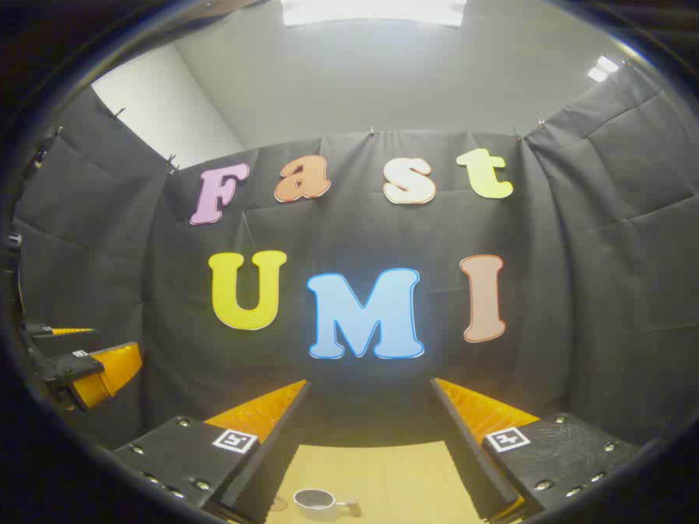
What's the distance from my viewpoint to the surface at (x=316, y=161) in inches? 32.1 inches
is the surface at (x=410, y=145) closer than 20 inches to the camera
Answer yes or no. No
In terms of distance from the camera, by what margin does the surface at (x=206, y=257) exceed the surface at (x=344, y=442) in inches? 7.6 inches
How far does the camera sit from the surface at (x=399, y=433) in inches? 22.9 inches
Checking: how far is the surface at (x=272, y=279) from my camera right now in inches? 28.8 inches
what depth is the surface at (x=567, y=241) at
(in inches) 24.1 inches
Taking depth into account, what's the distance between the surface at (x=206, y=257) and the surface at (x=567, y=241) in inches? 47.8 inches
